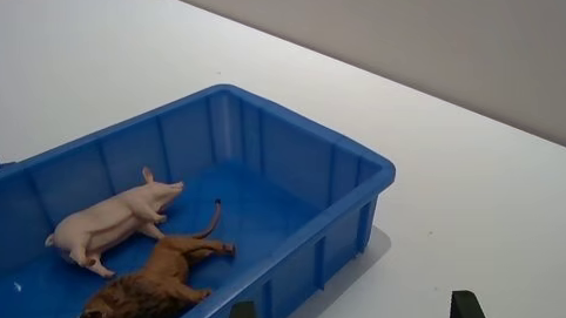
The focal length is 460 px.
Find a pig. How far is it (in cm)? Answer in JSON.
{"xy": [112, 222], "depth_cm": 30.9}
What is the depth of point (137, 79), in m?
0.530
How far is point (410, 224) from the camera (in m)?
0.376
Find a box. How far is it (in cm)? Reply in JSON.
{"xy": [321, 232], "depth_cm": 26.3}
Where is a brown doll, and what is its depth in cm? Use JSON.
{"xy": [149, 285], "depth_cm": 26.7}
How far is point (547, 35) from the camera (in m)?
0.459
